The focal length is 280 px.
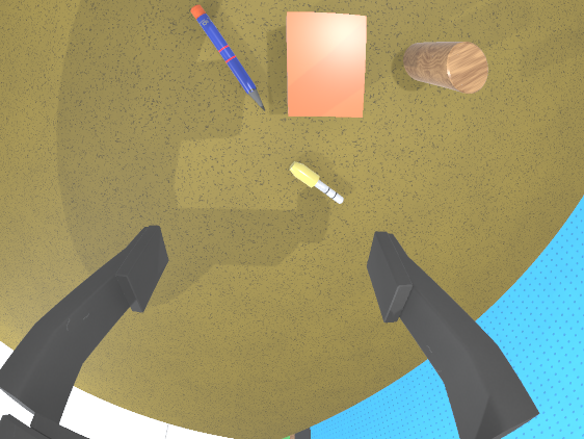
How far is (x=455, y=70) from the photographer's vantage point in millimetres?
119

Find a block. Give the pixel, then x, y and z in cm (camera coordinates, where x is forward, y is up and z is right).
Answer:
(325, 63), at (12.9, 8.2, 1.8)

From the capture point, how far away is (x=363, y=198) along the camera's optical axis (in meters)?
0.236

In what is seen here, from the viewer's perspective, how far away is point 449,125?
199mm

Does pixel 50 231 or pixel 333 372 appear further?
pixel 333 372

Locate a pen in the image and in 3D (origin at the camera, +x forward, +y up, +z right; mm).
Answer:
(227, 53), at (163, 114, -44)

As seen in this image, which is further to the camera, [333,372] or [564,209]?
[333,372]

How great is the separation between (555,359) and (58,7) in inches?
32.44

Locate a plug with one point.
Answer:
(313,180)

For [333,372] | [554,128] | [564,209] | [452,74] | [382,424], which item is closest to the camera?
[452,74]

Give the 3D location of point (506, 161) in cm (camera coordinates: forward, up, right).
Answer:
(21.5, 5.7, 21.5)

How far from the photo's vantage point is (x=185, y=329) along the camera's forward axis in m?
0.338

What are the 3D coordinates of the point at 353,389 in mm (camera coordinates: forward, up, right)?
(460, -330, 121)

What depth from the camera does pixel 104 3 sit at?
13.4 centimetres

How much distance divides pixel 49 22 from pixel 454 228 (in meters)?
0.444

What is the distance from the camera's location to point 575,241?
337 mm

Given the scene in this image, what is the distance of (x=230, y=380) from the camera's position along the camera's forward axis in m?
0.424

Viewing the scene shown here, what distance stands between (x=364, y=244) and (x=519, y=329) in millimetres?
458

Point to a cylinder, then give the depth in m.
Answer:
(448, 65), 0.118 m

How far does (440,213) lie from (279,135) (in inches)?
6.76

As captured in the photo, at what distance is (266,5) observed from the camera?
0.152 m
